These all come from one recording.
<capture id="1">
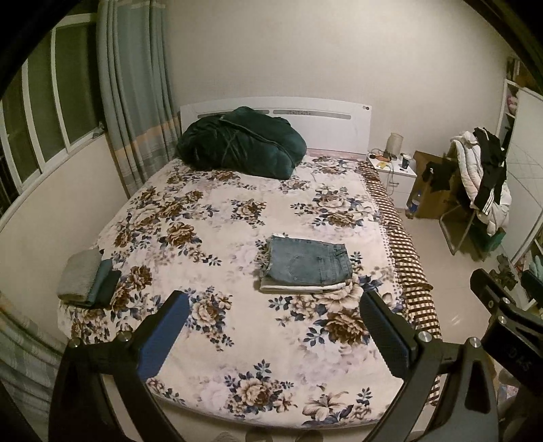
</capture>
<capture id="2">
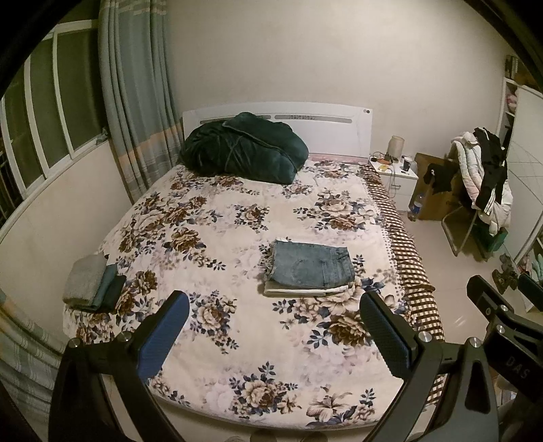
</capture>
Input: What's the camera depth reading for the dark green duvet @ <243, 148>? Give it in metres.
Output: 1.383 m
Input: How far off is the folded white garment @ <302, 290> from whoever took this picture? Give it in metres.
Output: 0.726 m
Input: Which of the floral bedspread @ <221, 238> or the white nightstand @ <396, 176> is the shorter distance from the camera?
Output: the floral bedspread
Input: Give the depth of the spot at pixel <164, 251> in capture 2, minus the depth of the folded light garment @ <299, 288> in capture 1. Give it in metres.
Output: 0.212 m
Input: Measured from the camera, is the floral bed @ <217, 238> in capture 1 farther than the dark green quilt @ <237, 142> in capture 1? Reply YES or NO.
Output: NO
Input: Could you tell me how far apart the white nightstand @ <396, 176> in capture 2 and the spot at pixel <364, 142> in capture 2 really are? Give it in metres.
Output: 0.452 m
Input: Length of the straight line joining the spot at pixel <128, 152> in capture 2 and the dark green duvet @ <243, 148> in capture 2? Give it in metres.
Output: 0.939 m
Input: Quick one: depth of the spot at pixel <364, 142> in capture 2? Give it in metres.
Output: 1.729 m
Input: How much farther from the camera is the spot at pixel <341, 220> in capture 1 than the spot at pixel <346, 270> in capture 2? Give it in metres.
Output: 0.306 m
